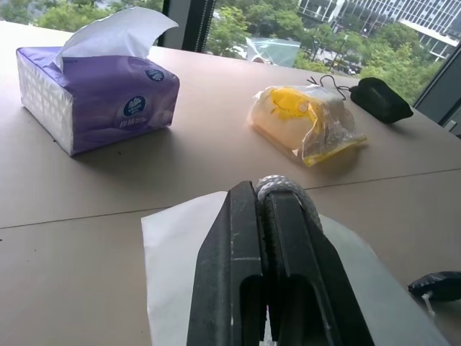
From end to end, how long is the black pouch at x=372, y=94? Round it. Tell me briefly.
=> Somewhere around 12 cm.
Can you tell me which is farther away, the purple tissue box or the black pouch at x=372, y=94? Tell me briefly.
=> The black pouch, I'd say.
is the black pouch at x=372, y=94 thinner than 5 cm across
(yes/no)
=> No.
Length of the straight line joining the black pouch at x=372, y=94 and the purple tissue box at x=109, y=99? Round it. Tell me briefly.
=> Looks like 56 cm.
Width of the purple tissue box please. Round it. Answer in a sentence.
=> It measures about 8 cm.
